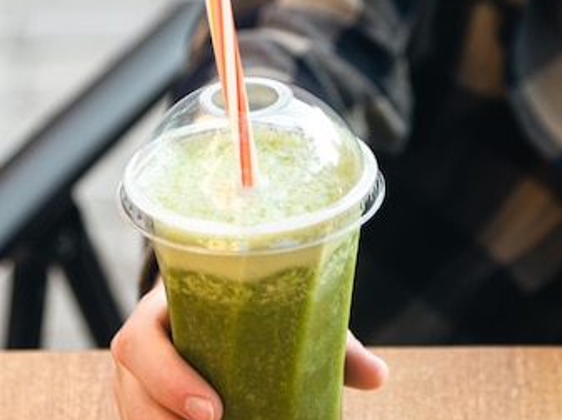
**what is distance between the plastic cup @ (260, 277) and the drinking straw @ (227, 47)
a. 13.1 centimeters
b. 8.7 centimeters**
b.

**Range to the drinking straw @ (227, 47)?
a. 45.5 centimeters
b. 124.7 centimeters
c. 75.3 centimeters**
c.

